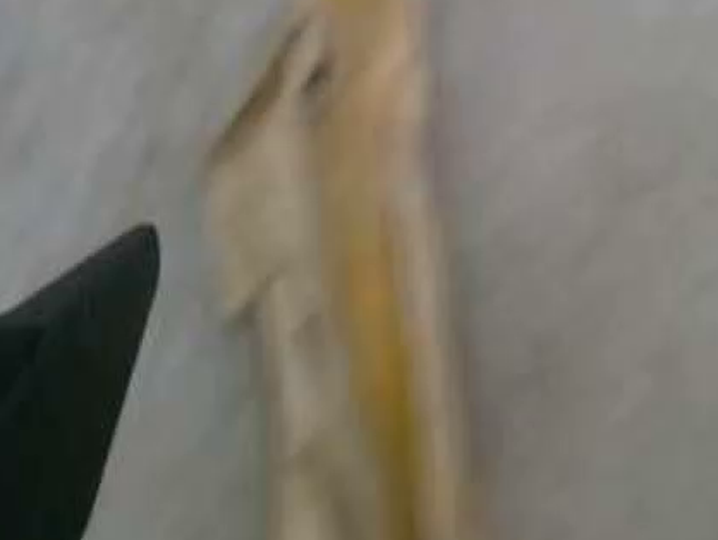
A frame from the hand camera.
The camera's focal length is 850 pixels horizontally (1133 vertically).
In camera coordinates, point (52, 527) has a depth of 10 centimetres.
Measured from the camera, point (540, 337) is 26 centimetres away.
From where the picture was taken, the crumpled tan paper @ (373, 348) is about 24 centimetres away.
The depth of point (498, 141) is 27 centimetres.
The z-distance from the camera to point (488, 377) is 25 centimetres.
